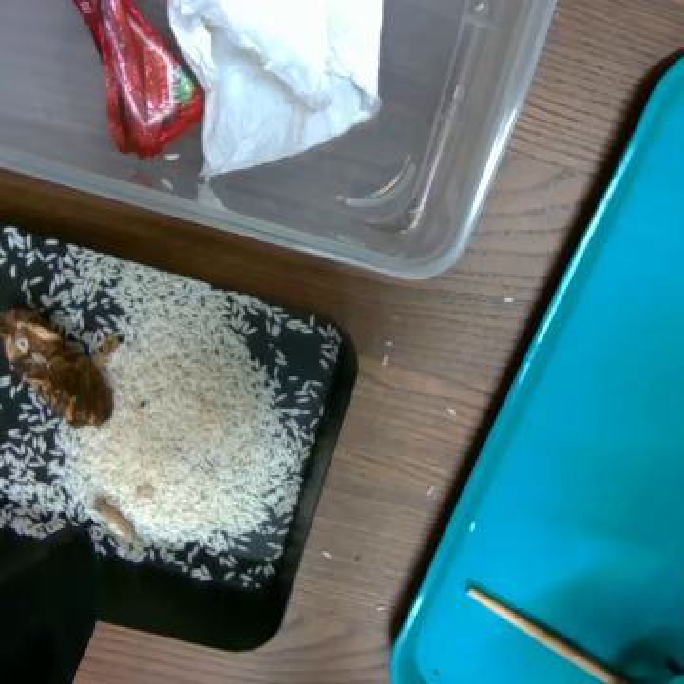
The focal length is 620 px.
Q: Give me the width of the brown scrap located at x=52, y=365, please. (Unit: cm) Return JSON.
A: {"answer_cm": 2.8}
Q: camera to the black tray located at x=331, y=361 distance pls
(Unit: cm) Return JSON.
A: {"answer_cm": 32.9}
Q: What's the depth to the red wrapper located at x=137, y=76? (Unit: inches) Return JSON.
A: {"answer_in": 10.7}
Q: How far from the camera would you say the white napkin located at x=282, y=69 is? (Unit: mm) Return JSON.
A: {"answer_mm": 266}
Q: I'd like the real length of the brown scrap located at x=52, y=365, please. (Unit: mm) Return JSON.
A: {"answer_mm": 73}
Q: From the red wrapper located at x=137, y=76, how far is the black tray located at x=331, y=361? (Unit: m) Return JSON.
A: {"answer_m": 0.161}
